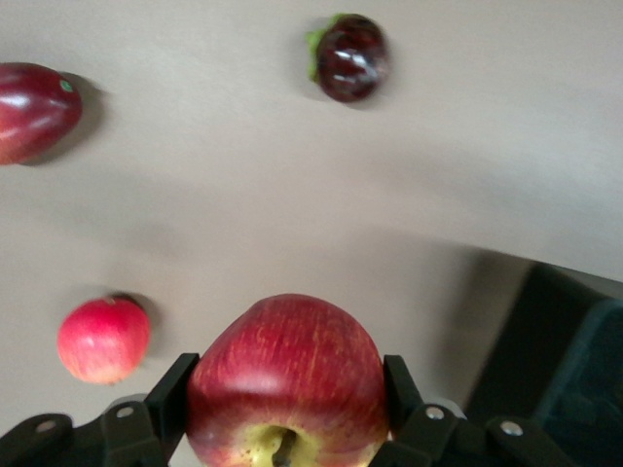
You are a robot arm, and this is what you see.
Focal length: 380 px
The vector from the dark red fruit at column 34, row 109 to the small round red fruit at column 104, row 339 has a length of 20 centimeters.
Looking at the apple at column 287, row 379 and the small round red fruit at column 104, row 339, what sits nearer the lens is the apple.
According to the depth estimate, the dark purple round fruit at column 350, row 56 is 27 centimeters from the camera.
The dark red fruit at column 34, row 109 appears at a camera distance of 29 centimeters.
